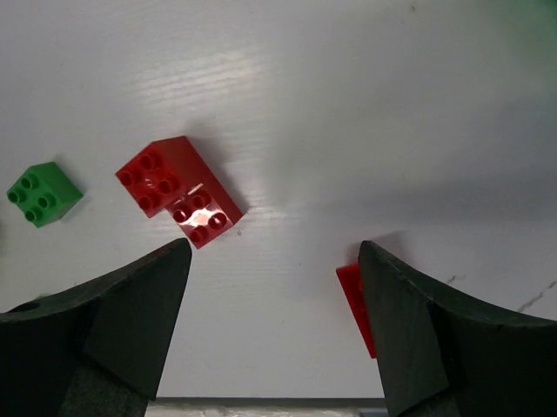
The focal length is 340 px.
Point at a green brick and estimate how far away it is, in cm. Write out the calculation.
Location: (43, 193)
Endpoints: (22, 212), (65, 174)
Span in pixels = √((65 − 22)² + (212 − 174)²) = 57 px
Physical span ≈ 3.7 cm
Distance from the camera = focal length × physical span ÷ span in pixels = 340 × 3.7 ÷ 57 = 22.1 cm
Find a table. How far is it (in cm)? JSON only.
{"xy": [348, 87], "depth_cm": 18.7}
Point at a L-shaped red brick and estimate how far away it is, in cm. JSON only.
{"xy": [177, 191], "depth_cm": 18.4}
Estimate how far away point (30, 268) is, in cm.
26.8
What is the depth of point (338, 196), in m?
0.205
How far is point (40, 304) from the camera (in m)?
0.080
